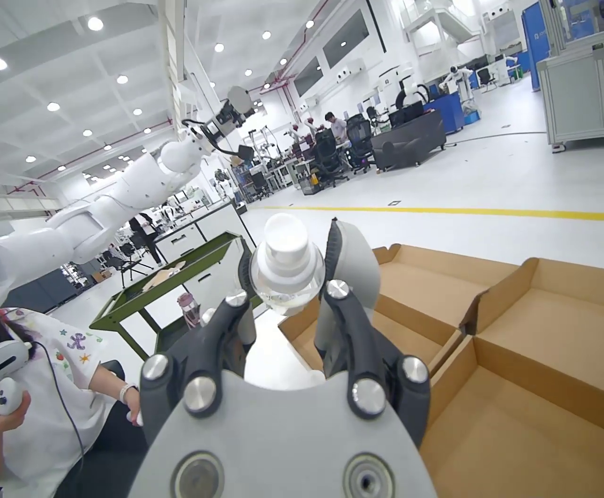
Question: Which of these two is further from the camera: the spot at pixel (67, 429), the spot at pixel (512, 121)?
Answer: The spot at pixel (512, 121).

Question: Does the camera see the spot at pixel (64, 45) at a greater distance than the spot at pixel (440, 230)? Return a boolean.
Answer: True

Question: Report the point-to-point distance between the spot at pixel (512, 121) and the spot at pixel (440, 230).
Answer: 290 cm.

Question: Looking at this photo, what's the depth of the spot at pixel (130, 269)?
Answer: 470 cm.

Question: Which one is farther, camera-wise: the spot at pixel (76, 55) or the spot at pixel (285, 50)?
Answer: The spot at pixel (285, 50).

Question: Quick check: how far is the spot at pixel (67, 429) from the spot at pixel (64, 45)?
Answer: 482 cm.

